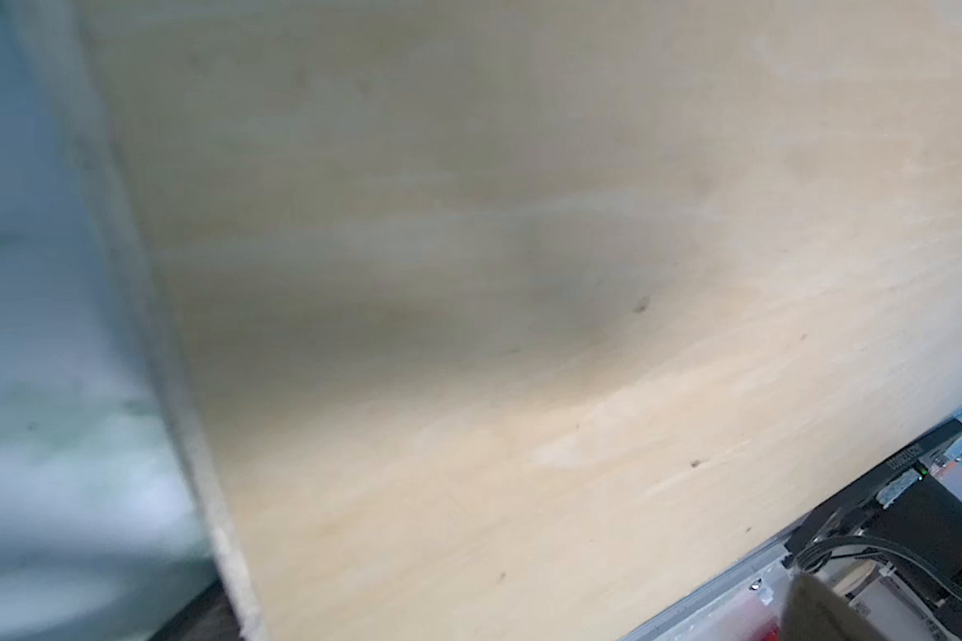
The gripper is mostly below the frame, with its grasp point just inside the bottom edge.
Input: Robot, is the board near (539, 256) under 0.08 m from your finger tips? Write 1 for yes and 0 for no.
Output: 1
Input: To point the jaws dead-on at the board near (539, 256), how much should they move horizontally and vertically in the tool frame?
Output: right 0.005 m; up 0.058 m
